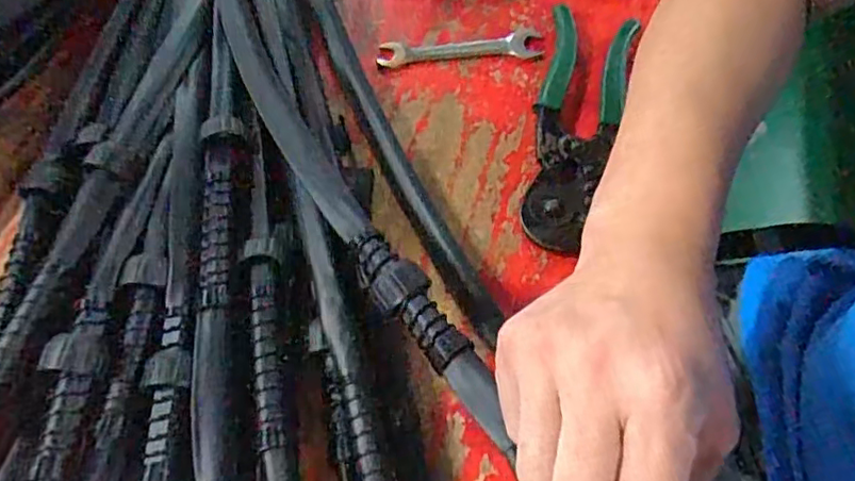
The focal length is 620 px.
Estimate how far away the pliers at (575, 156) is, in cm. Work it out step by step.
Edges: (624, 21), (577, 254)
True span across the view ≈ 18.1 cm
Span in pixels = √((624 - 577)² + (254 - 21)²) = 238 px
Distance from the camera = focal length × true span / span in pixels = 620 × 18.1 / 238 = 47.2 cm
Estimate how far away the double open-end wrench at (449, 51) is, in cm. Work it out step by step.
Edges: (378, 51), (541, 38)
True span across the view ≈ 13.5 cm
Span in pixels = √((541 - 378)² + (51 - 38)²) = 164 px
Distance from the camera = focal length × true span / span in pixels = 620 × 13.5 / 164 = 51.0 cm
